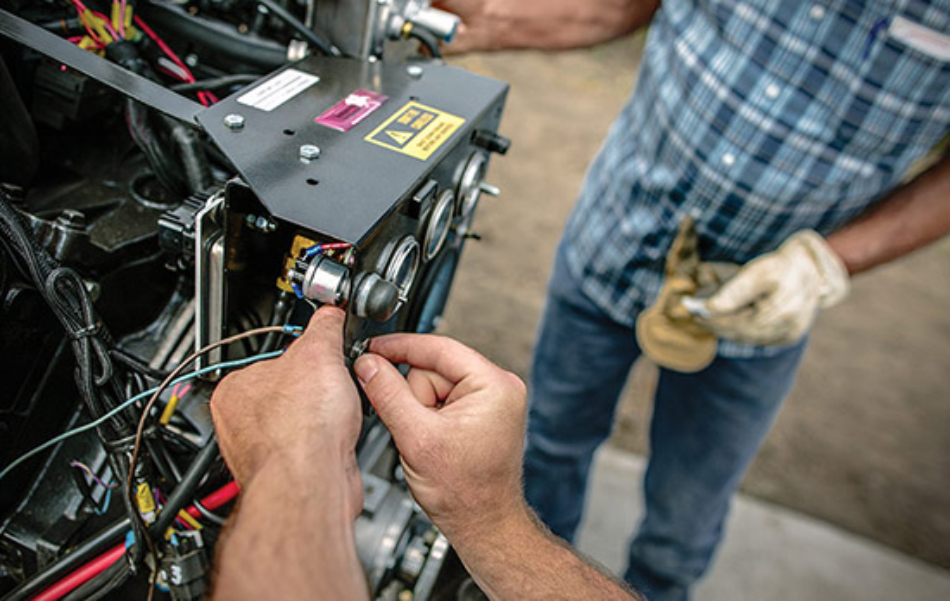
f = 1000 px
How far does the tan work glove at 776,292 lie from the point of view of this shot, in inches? Seen from the camera, the tan work glove at 776,292 lies at a depth of 37.3 in.
